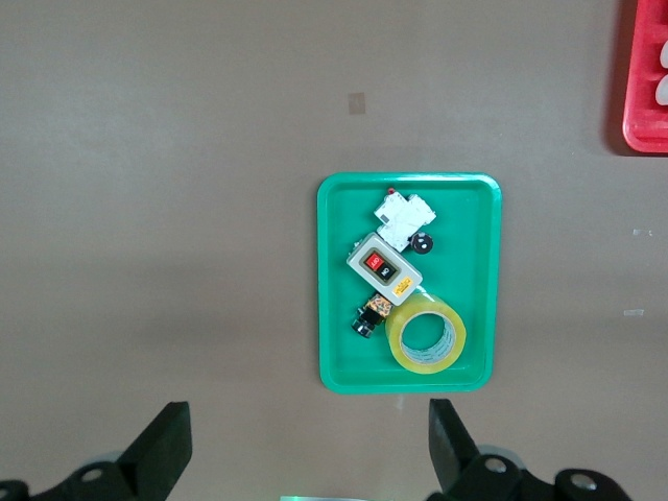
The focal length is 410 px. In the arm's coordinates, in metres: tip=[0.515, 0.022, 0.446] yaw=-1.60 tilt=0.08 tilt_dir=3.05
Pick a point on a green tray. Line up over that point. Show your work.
Green tray: pixel (335, 303)
Where the gripper would land: (331, 247)
Error right in the picture ~ 0.003 m
Error up in the picture ~ -0.087 m
Picture right, in the arm's axes = (cos(yaw), sin(yaw)) = (cos(-1.60), sin(-1.60)) = (-0.029, -1.000)
Picture up, in the arm's axes = (-sin(yaw), cos(yaw)) = (1.000, -0.029)
Move = error right * picture right + error up * picture up = 0.003 * (-0.029, -1.000) + (-0.087) * (1.000, -0.029) = (-0.087, 0.000) m
Goal = tip + move = (0.515, 0.022) + (-0.087, 0.000) = (0.428, 0.022) m
Distance to move = sqrt((-0.087)**2 + 0.000**2) = 0.087 m
Already lined up (within 0.02 m)? 0.087 >= 0.02, so no
